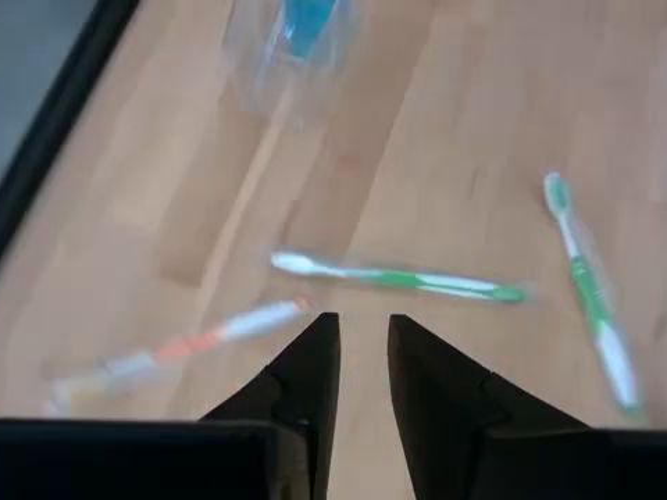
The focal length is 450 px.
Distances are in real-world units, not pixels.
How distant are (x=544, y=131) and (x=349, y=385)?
255 mm

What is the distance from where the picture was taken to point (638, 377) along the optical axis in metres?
0.330

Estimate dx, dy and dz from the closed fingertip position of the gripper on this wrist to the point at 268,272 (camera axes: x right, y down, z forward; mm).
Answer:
(-55, -3, 225)

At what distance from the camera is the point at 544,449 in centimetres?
4.4

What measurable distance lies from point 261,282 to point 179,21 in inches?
9.24

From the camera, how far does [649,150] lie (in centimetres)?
37.0

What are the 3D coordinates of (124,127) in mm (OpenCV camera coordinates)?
(-167, -98, 354)

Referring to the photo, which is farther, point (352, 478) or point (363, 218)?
point (363, 218)

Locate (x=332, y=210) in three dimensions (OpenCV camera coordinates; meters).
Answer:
(-0.001, -0.030, 0.347)

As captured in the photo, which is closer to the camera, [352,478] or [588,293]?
[352,478]

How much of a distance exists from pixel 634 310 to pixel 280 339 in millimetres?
265

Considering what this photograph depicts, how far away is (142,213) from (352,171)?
16.5 cm

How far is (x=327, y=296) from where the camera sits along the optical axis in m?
0.333

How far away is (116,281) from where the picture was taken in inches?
12.90

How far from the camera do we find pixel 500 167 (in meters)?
0.361

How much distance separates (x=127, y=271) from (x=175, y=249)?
3.9 centimetres

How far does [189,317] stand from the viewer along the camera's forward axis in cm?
32.5

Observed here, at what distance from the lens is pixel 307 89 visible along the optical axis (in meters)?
0.368

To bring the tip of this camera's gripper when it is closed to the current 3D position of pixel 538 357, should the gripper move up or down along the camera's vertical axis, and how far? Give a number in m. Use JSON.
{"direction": "down", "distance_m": 0.058}

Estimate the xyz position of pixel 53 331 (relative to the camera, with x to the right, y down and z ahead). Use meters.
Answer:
(-0.204, 0.059, 0.318)

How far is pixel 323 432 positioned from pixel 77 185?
0.346 m

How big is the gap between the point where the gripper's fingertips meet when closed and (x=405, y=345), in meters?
0.023

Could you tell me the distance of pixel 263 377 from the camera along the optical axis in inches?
2.79

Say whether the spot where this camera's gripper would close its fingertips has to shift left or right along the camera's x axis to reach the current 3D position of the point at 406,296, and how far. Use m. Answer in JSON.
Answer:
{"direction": "right", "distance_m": 0.047}
